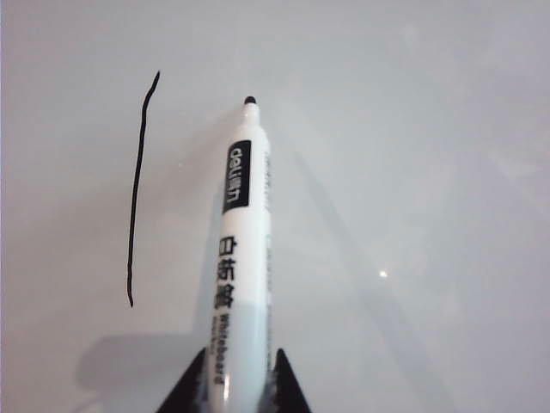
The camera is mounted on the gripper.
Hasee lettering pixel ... not in the image
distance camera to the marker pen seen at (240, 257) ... 10.4 cm
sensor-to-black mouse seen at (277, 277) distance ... no black mouse visible
